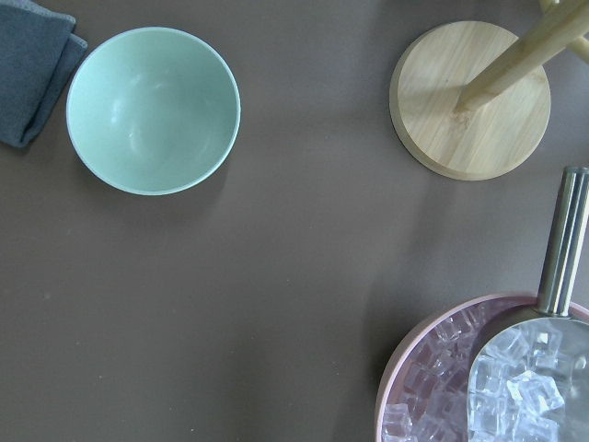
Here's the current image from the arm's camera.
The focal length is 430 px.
**Question:** Which is nearer to the camera, would you say: point (383, 318) or point (566, 373)?
**Answer:** point (566, 373)

**Question:** Distance from point (213, 127) to point (566, 373)?
**Answer:** 33.2 cm

**Question:** How far is point (226, 214) from me, looking through this camera?
**Answer:** 38.5 cm

**Question:** What is the Euclidean distance between point (12, 405) and point (226, 214)?
**Answer:** 24.6 cm

**Question:** What's the distance between point (383, 318) and point (343, 410)?
**Answer:** 8.8 cm

